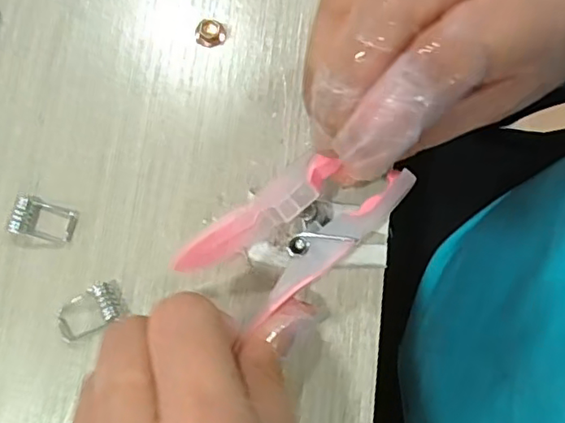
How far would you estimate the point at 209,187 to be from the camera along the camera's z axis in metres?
0.214

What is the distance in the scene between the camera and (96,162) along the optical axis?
8.49 inches

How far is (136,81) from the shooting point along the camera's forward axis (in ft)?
0.728

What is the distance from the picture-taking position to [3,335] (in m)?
0.202

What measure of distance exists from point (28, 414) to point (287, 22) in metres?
0.175

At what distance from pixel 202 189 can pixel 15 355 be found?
9.0 centimetres

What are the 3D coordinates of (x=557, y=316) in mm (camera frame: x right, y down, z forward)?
(125, 48, 266)

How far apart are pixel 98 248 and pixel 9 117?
0.214 ft

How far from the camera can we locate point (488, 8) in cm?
14.3

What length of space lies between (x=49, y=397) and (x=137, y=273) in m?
0.053

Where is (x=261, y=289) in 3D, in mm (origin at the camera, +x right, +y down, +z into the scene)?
(-8, 28, 205)

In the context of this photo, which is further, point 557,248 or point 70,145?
point 557,248

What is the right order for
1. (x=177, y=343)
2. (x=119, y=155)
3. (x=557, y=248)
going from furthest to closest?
(x=557, y=248) → (x=119, y=155) → (x=177, y=343)

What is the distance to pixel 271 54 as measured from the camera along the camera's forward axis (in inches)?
8.86

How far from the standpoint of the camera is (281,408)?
6.49 inches

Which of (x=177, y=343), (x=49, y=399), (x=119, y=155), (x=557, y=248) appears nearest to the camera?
(x=177, y=343)

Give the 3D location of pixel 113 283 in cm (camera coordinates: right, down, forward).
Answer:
(-6.1, 2.6, 20.4)

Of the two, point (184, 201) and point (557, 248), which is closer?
point (184, 201)

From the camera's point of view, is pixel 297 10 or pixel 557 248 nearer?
pixel 297 10

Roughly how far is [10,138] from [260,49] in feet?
0.339

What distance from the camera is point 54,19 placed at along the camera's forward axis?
0.229 m

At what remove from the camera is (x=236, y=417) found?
0.129 metres

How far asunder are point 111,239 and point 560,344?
20.1 cm
